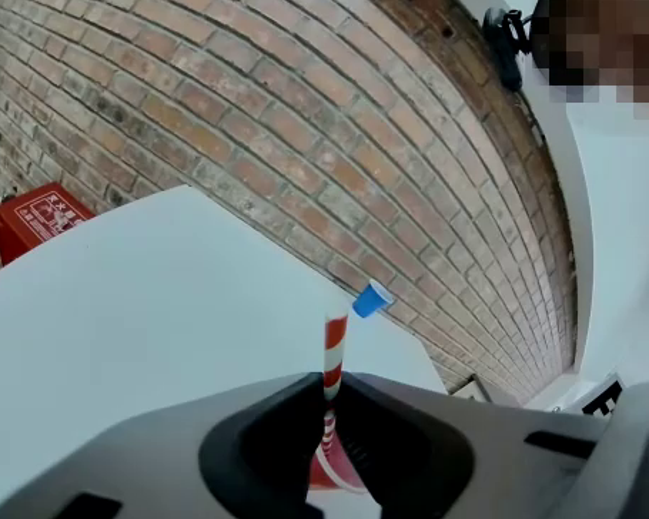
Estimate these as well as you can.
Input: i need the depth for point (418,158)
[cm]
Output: The camera is 44.5 cm from point (418,158).
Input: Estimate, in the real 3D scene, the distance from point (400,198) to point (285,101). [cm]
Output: They're about 32.5 cm apart.
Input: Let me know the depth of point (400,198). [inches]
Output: The depth is 19.1 in.
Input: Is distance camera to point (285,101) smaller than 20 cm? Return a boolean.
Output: false
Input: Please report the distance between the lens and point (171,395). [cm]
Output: About 13.9 cm.
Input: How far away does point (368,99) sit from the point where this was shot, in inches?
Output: Point (368,99) sits about 15.0 in away.
